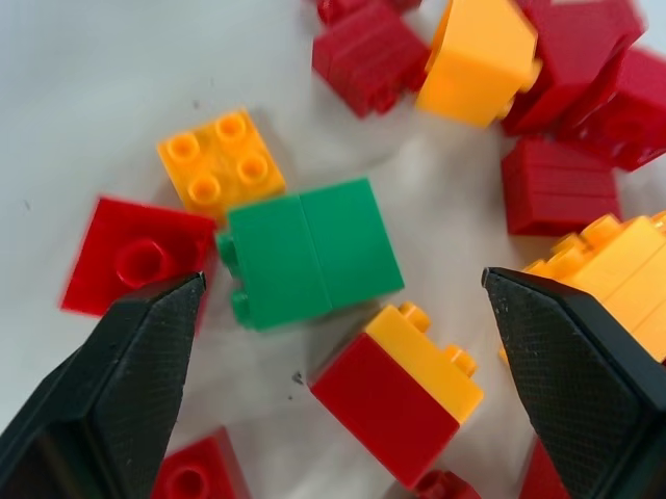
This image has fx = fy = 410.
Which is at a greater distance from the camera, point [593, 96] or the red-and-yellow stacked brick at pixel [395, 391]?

Point [593, 96]

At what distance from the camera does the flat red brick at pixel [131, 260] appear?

105 mm

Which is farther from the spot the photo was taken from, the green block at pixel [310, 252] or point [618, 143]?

Point [618, 143]

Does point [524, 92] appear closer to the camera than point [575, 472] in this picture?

No

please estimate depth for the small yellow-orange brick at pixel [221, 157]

124 mm

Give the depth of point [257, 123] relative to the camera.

139 mm

